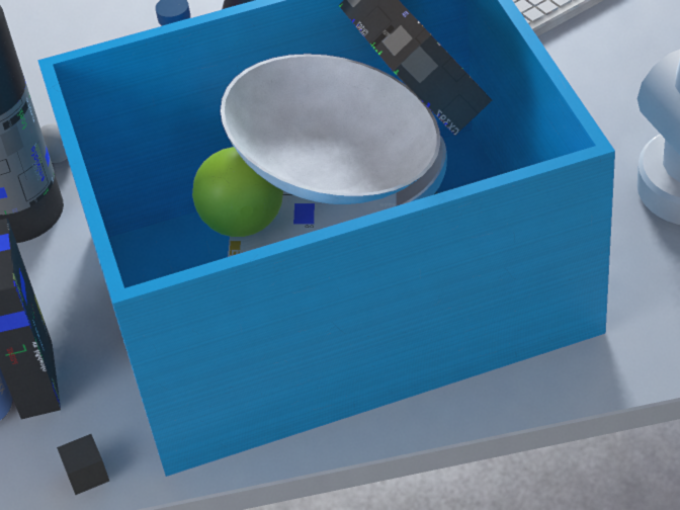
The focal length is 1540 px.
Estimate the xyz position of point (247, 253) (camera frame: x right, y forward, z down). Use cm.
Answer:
(-6.9, 115.0, -0.1)

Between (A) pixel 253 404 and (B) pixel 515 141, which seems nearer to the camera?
(A) pixel 253 404

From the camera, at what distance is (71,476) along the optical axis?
126.5 centimetres

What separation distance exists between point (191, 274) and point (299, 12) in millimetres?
331

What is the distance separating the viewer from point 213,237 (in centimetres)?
146.9

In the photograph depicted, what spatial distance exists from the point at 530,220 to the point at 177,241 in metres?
0.399

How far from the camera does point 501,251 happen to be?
122.7 centimetres

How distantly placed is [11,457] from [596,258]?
1.710 feet

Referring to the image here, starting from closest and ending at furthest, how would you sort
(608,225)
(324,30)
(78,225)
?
(608,225) → (324,30) → (78,225)

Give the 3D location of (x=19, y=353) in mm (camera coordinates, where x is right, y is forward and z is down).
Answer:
(-265, 1284, 82)

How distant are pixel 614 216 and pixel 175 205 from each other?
1.368ft

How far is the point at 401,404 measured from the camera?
4.320 feet

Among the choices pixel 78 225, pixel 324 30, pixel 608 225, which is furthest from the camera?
pixel 78 225

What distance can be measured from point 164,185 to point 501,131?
1.052 ft

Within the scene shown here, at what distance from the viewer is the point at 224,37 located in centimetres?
136.1

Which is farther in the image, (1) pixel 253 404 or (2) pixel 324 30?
(2) pixel 324 30

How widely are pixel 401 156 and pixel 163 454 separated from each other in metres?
0.318

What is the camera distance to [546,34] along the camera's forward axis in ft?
5.354

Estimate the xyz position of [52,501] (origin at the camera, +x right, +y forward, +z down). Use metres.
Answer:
(-0.238, 1.282, 0.204)

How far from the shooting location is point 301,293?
118.6 cm

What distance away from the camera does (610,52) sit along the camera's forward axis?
5.261 ft

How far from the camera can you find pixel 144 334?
116.1 centimetres

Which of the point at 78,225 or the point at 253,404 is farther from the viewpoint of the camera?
the point at 78,225
